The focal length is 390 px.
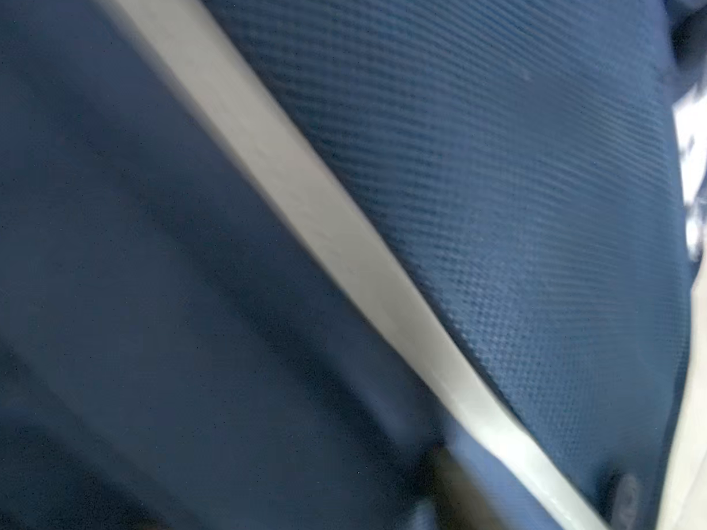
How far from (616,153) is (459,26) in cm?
6.5

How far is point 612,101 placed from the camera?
0.356 ft

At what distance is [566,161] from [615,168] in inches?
0.98

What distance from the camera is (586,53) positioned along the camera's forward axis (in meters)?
0.100

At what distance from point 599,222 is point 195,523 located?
0.413 ft

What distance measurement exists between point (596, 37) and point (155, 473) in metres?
0.136

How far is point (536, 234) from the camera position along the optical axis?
0.103 metres

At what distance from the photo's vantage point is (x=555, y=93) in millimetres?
97

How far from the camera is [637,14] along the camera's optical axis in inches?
4.11

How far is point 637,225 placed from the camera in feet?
0.426

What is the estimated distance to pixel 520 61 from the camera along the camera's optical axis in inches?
3.50

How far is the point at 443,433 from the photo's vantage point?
97 mm

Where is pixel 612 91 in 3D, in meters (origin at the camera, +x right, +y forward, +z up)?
(0.068, 0.108, 0.043)

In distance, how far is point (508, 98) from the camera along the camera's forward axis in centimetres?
8.8

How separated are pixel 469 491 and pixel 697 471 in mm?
741

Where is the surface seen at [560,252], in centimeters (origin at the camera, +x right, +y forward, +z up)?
(5.5, 11.0, 0.3)

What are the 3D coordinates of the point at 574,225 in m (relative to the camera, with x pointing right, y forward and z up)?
(0.060, 0.111, 0.010)

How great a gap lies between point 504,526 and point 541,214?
6.6 centimetres
